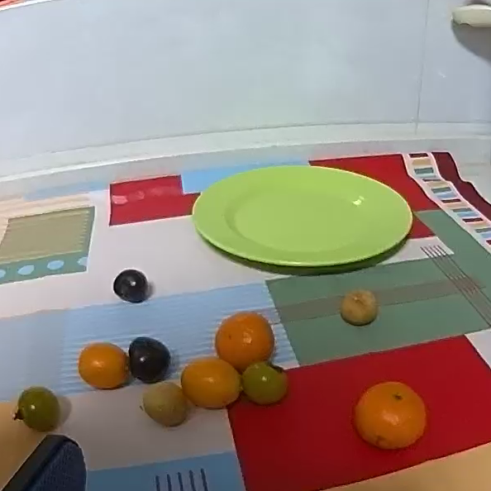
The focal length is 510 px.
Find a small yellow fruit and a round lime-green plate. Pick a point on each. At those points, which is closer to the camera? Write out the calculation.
Small yellow fruit: at (359, 308), depth ≈ 37.5 cm
Round lime-green plate: at (280, 215), depth ≈ 52.4 cm
Depths: 37.5 < 52.4
Closer: small yellow fruit
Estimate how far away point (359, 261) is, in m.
0.463
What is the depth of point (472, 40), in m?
0.596
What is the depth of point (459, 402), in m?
0.321
